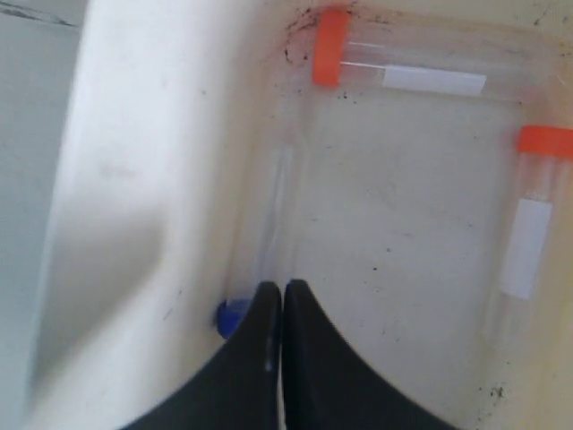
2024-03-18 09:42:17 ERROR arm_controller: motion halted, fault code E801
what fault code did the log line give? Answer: fault code E801
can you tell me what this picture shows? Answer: a dark gripper reaching into a whitish, slightly dirty container that holds a few clear tubes with colored caps.
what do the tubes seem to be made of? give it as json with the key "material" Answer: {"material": "clear plastic or glass"}
Which is closer to the camera if you compare the spot at pixel (14,106) and the spot at pixel (389,322)? Answer: The spot at pixel (389,322)
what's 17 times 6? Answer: it's 102
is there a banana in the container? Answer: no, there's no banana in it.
In terms of distance from the camera, by what margin does the blue-capped tube seen at (276,202) exceed the spot at pixel (260,344)? No need to be exact. Answer: Roughly 16 centimeters
Say whether the spot at pixel (374,329) is located less than 30 centimeters from the camera that shot this. Write 1 for yes and 0 for no. Answer: 1
What is the true 3D distance from the blue-capped tube seen at (276,202) to the spot at pixel (14,106)? No need to be exact. Answer: Roughly 17 centimeters
